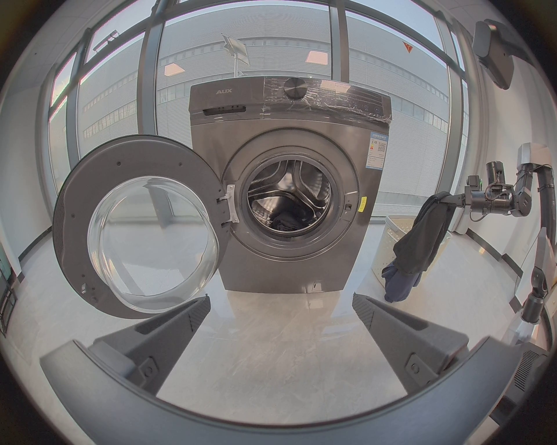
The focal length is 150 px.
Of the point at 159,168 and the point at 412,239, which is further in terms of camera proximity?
the point at 412,239

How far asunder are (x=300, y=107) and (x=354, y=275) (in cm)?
86.0

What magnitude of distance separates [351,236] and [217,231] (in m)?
0.46

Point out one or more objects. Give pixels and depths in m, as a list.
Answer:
- loosely caught blue cloth (401, 284): 0.536 m

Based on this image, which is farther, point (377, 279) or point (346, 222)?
point (377, 279)

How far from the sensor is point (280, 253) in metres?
0.57

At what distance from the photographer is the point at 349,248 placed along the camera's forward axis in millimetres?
552

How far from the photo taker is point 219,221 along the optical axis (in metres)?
0.42

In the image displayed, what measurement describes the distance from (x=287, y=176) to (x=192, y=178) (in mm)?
471

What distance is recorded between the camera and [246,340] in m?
0.49

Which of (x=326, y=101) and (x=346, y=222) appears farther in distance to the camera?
(x=346, y=222)

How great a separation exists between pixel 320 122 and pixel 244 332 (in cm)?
77.8

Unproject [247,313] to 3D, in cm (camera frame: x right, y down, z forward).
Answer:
(-13.4, 40.7, 60.1)

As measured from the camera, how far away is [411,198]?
4.378 feet

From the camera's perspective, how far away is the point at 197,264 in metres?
0.38

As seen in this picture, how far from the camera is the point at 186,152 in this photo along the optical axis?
0.942ft

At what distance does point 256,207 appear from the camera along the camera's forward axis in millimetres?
770

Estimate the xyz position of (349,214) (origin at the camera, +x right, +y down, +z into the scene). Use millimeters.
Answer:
(244, -25, 489)
